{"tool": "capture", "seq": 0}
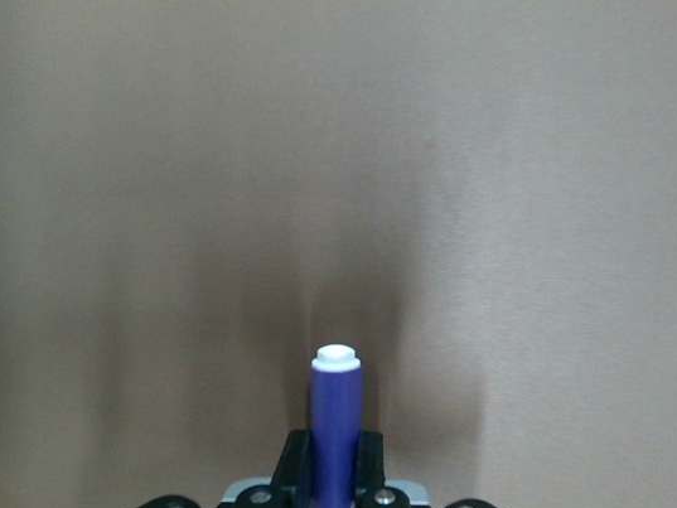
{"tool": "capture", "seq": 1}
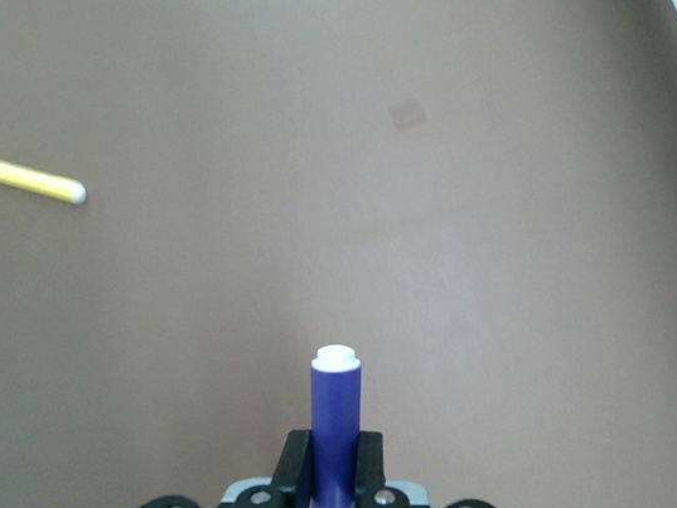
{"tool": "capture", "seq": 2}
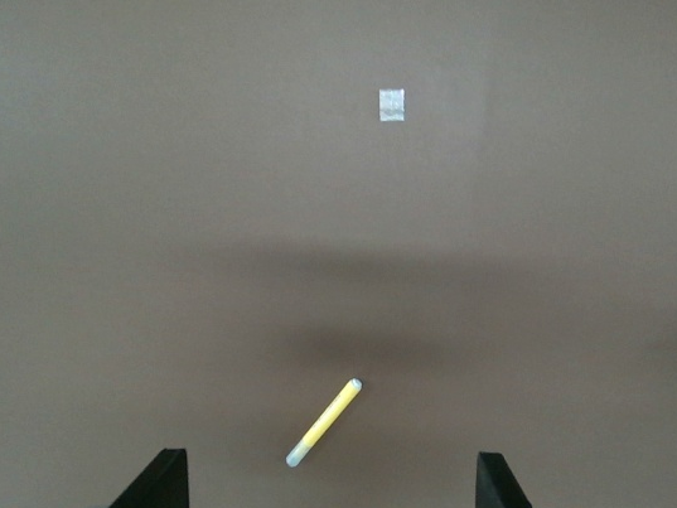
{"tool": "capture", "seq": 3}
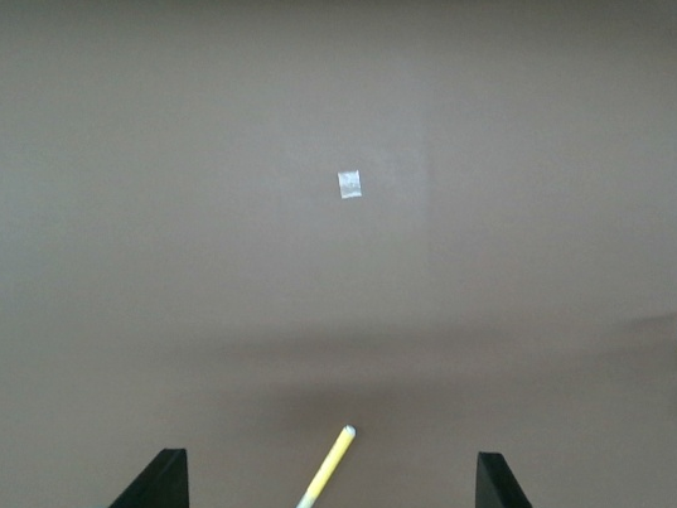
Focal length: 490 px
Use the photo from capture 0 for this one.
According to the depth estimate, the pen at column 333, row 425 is 144 mm from the camera.
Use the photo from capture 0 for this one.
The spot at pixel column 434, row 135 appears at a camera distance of 155 mm.
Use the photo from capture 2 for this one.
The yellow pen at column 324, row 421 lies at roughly 543 mm from the camera.
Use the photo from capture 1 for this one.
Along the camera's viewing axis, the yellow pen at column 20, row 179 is 438 mm out.
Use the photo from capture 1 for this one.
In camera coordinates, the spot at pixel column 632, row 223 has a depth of 419 mm.
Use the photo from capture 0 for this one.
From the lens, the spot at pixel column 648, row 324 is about 150 mm away.
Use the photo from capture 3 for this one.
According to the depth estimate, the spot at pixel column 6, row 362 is 604 mm from the camera.
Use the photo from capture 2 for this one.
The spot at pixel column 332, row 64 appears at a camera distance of 487 mm.
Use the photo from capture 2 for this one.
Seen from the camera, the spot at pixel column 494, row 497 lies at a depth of 121 mm.
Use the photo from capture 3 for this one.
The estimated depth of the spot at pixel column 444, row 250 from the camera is 579 mm.
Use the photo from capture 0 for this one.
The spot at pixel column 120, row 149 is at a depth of 162 mm.
